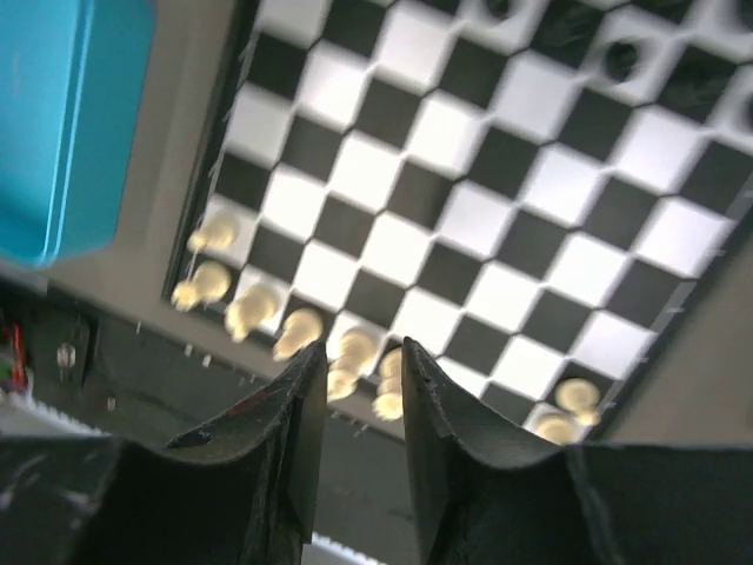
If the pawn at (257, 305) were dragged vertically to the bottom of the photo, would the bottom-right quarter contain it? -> no
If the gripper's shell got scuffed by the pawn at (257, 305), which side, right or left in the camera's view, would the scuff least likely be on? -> right
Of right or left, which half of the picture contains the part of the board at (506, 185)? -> right
